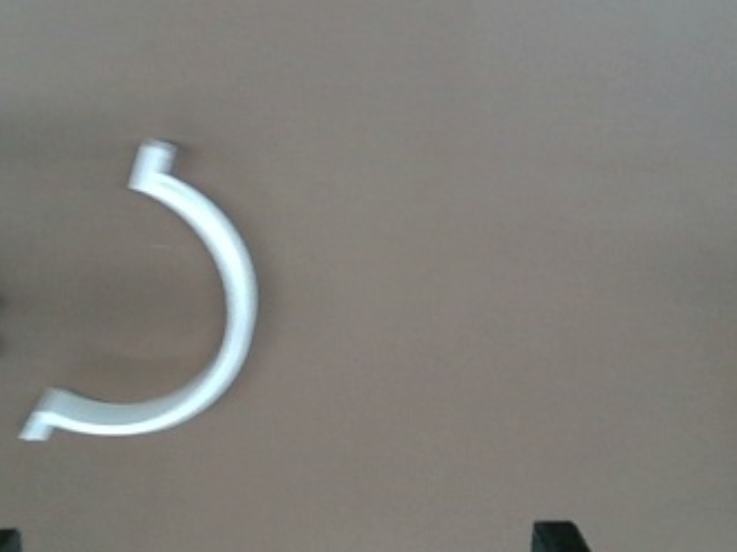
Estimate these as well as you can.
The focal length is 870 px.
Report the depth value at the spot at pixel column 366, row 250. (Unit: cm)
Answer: 50.4 cm.
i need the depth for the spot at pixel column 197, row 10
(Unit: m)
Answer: 0.455 m.
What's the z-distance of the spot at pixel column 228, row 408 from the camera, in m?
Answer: That's 0.532 m.
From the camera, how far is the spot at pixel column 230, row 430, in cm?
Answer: It's about 53.6 cm away.
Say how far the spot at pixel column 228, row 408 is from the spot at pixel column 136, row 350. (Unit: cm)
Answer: Just about 6.6 cm.
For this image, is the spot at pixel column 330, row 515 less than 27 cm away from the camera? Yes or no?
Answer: no
